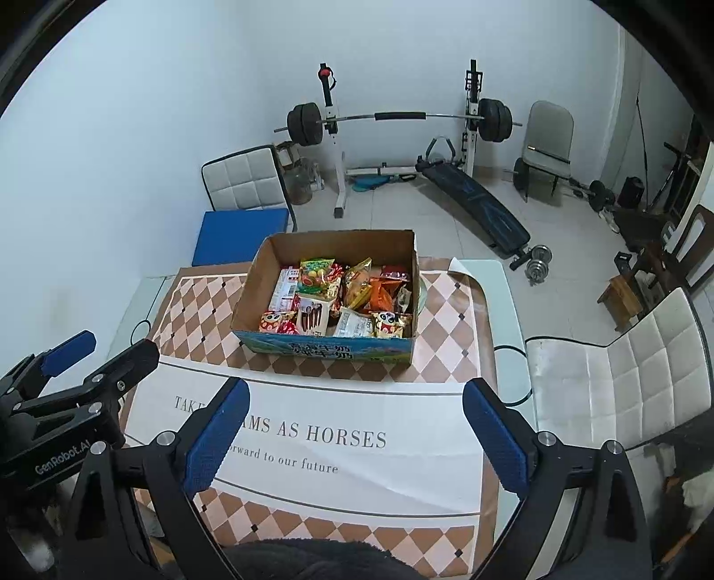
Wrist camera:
In this image, the depth of the chocolate stick box near (315, 315) is roughly 52.1cm.
The depth of pixel (151, 156) is 73.1cm.
From the lens, pixel (462, 376) is about 47.2cm away.
In the real scene, the chocolate stick box near (315, 315) and pixel (462, 376) are separated by 30.2cm, point to point.
In camera coordinates, pixel (545, 225) has a depth of 166.2cm.
The distance from the camera to pixel (545, 146) is 150.7cm.
Weighing pixel (172, 222) against pixel (578, 293) for camera distance, the nearer is pixel (172, 222).
Seen from the camera, pixel (364, 347) lies at a depth of 45.1cm.
